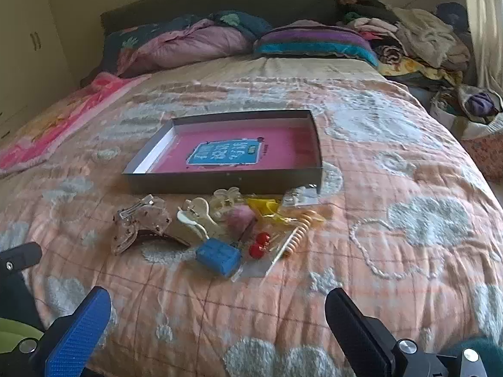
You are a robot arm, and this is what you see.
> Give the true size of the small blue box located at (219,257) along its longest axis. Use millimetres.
50 mm
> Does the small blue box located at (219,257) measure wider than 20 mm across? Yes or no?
Yes
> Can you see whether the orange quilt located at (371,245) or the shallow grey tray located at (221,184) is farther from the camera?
The shallow grey tray
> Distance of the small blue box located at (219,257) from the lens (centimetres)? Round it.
28 cm
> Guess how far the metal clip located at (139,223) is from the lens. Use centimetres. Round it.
31 cm
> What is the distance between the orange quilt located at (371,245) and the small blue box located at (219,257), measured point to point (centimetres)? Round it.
18 cm
